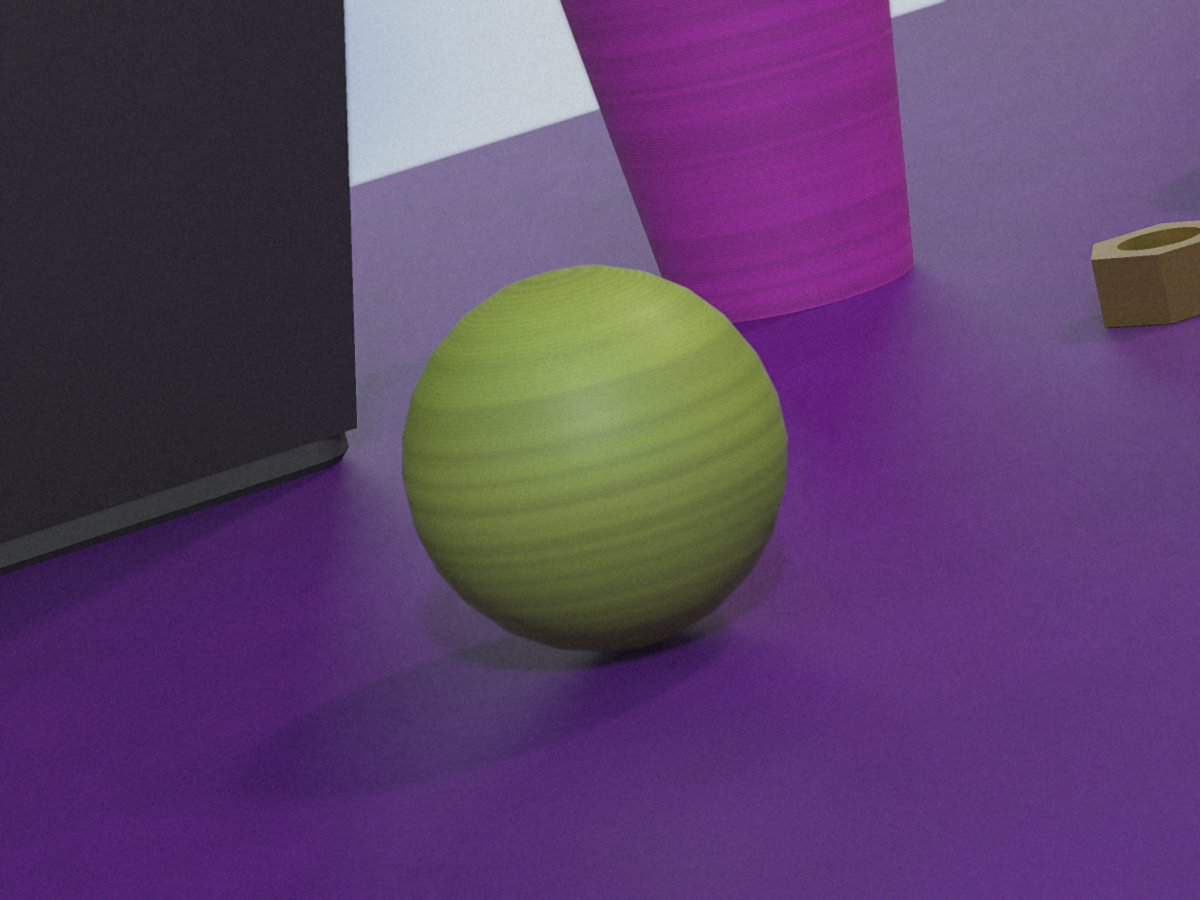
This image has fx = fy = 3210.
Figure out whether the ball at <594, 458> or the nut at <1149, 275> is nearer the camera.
The ball.
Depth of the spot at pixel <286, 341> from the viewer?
62.6 centimetres.
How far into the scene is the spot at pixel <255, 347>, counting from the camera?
62.3 centimetres.
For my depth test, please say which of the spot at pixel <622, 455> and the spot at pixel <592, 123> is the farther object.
The spot at pixel <592, 123>.
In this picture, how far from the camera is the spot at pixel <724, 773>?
41.1 centimetres.
